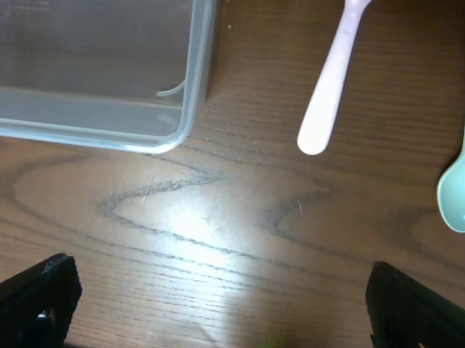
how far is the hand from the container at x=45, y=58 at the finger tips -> around 9.6 in
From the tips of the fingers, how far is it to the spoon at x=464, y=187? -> around 8.7 in
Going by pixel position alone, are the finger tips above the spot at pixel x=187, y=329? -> yes
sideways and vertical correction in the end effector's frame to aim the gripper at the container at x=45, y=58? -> left: 5.3 in; up: 1.4 in
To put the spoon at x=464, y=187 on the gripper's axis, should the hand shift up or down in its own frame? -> down
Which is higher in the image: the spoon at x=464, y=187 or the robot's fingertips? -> the spoon at x=464, y=187
